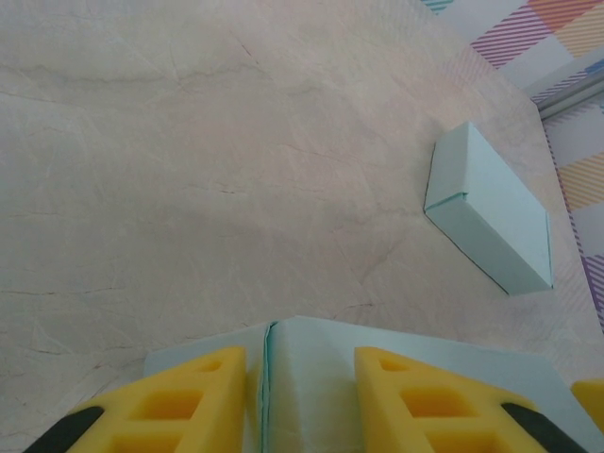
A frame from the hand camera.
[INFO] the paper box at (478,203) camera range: 32.0 centimetres
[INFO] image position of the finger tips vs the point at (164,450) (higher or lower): higher
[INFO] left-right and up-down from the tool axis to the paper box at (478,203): right by 15.8 centimetres and down by 4.9 centimetres
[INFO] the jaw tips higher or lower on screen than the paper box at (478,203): lower
